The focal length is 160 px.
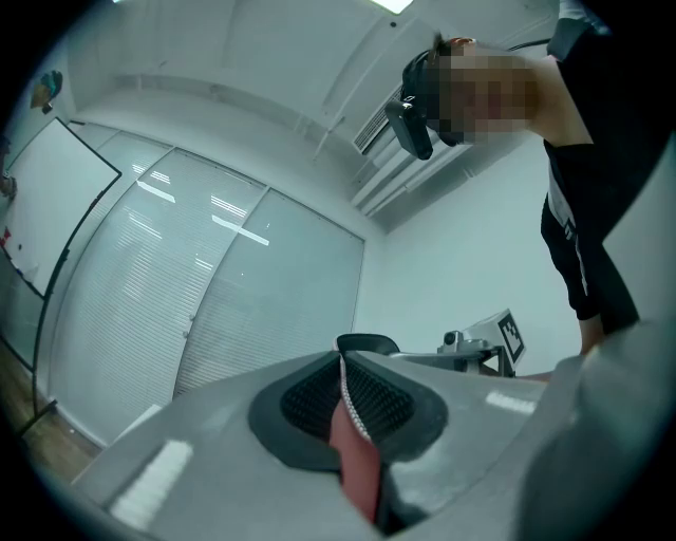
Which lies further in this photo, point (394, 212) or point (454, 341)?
point (394, 212)

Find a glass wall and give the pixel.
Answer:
(212,275)

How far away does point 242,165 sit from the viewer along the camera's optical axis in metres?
1.141

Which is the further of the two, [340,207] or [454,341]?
[340,207]

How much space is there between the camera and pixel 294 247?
47.00 inches

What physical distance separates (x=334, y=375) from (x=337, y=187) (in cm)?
188.1

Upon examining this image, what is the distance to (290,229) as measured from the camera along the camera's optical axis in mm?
1229

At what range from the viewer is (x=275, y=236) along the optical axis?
114.3 centimetres

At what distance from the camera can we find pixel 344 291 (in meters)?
1.308

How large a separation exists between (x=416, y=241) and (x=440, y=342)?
0.891 metres

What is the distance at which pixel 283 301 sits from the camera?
3.368 feet

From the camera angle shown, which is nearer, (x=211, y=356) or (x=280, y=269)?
(x=211, y=356)

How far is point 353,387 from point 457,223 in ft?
4.507

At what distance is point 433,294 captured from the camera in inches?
39.37

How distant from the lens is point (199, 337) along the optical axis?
0.696m

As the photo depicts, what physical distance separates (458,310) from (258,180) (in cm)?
178.6

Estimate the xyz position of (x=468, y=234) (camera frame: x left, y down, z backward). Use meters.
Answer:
(-0.910, -0.262, -0.916)

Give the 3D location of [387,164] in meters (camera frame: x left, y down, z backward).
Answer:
(-0.440, -0.969, -1.244)
